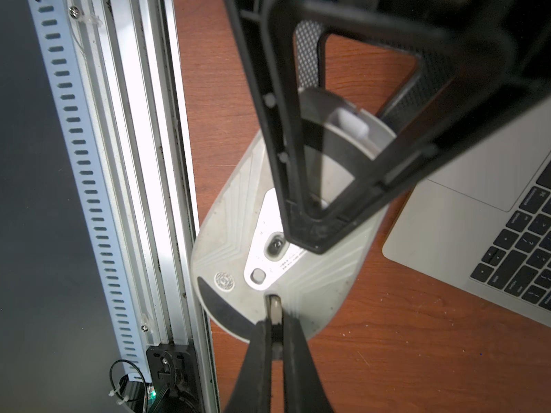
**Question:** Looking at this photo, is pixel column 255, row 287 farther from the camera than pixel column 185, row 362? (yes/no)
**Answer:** No

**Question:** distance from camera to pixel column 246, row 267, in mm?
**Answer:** 100 millimetres

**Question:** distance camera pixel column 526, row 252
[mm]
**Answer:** 232 millimetres

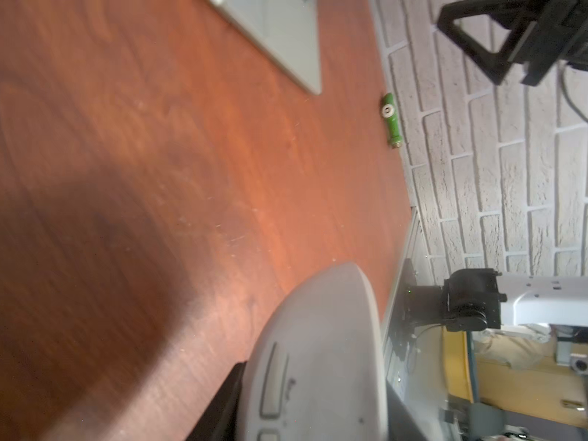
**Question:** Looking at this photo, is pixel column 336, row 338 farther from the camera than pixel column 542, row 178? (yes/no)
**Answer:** No

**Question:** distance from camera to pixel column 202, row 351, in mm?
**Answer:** 137 millimetres

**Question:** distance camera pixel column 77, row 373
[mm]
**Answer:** 98 millimetres

